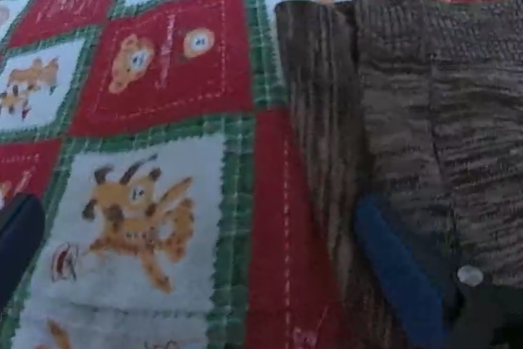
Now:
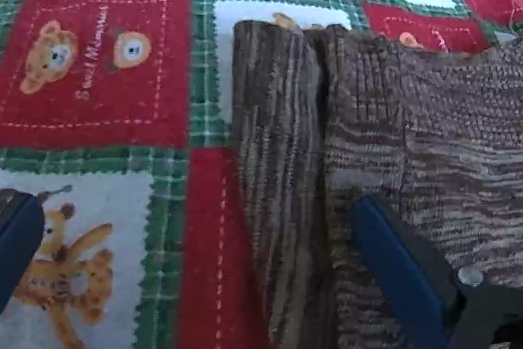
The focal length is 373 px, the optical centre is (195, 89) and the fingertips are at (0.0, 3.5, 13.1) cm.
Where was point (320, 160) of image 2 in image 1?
[357, 96]
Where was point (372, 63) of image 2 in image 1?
[397, 13]
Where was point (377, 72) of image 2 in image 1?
[402, 19]
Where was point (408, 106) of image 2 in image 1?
[431, 40]
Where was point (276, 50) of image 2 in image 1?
[308, 19]
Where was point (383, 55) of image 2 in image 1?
[405, 3]
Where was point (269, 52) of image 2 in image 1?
[303, 22]
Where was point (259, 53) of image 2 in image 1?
[295, 25]
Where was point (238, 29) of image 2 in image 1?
[277, 10]
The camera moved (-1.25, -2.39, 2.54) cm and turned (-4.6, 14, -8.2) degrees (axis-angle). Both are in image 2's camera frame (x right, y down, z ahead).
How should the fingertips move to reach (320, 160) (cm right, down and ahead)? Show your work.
Match in image 1: (357, 96)
Lens distortion: large, but it mostly cancels out here
Without the rotation = (357, 96) rotated by (4.6, -14, 8.2) degrees = (257, 82)
Disparity in y = 82 - 160 = -78 px
Pixels from centre = 82 - 89 = -7 px
Depth = (focal length * move down - pixels from centre * move ahead) / disparity = (373 * (-2.39) - (-7) * 2.54) / (-78) = (-891.47 - (-17.78)) / (-78) = -873.69 / (-78) = 11.2 cm
Right of the camera: about 4.0 cm
Down from the camera: about 2.2 cm
From the fingertips = (right, down, depth) - fingertips = (4.0, 2.2, 11.2) - (0.0, 3.5, 13.1) = (4.0, -1.3, -1.9) cm
Would the fingertips close on that exact spot? maybe
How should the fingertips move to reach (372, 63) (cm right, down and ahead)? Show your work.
Match in image 1: (397, 13)
Lens distortion: too large to triangulate
Depth: about 14.4 cm
Right of the camera: about 7.5 cm
Down from the camera: about -1.1 cm
From the fingertips = (right, down, depth) - fingertips = (7.5, -1.1, 14.4) - (0.0, 3.5, 13.1) = (7.5, -4.6, 1.3) cm
Would the fingertips close on that exact spot? no
